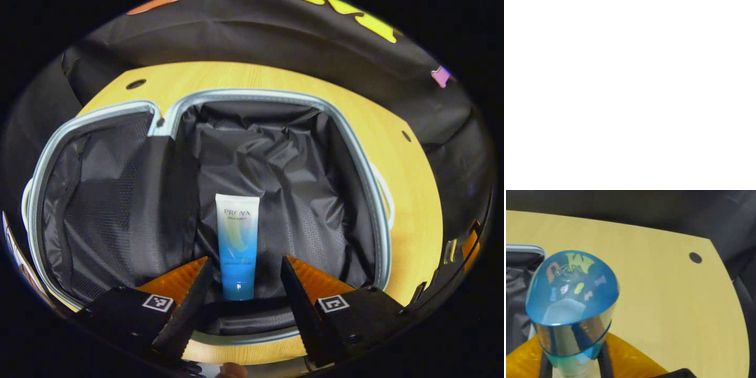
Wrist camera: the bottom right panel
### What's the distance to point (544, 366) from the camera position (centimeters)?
9.8

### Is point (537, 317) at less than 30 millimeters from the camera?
nope

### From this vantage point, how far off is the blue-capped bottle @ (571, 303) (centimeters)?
7.6

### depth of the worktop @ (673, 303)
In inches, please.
18.9

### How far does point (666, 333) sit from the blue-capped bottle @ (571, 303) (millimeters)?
372

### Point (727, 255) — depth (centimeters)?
89.6

